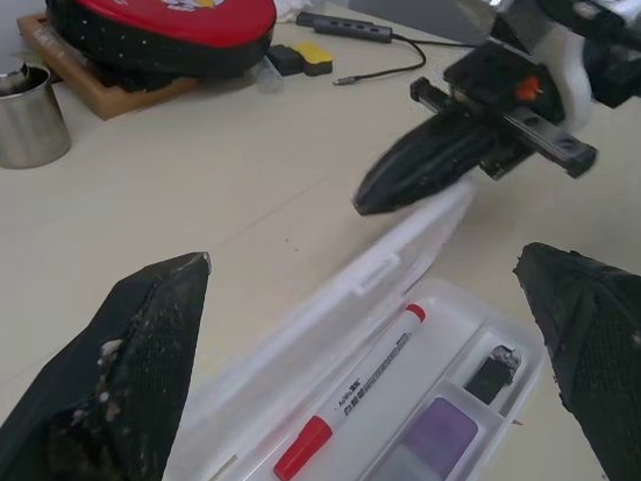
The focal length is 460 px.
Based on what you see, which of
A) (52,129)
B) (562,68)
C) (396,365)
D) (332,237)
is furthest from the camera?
(52,129)

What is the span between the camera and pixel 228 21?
48.6 cm

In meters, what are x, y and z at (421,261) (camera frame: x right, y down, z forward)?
(0.069, 0.014, 0.312)

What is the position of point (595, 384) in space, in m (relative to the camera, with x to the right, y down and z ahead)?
(0.046, 0.024, 0.076)

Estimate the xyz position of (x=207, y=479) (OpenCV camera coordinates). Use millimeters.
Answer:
(-53, 113, 220)

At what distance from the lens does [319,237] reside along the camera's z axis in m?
0.358

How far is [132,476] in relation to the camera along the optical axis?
6.6 centimetres

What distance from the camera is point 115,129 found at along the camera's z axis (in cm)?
47.1

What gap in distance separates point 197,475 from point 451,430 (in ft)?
0.410

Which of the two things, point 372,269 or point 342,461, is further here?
point 372,269

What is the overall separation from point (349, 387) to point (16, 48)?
56.2 cm

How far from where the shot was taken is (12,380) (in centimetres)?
26.5

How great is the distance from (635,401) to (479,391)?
0.206m

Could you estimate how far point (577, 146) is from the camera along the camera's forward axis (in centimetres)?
18.4

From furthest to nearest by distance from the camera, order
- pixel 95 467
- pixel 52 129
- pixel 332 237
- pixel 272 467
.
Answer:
pixel 52 129 > pixel 332 237 > pixel 272 467 > pixel 95 467

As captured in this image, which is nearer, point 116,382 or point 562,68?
point 116,382

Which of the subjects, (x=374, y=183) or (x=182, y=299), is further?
(x=374, y=183)

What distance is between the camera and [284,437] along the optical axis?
238 mm

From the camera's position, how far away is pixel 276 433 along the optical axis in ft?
0.777

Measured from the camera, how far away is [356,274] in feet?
0.865

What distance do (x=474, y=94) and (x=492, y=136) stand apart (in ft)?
0.071

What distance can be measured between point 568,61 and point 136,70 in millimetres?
414

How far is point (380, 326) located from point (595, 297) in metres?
0.207
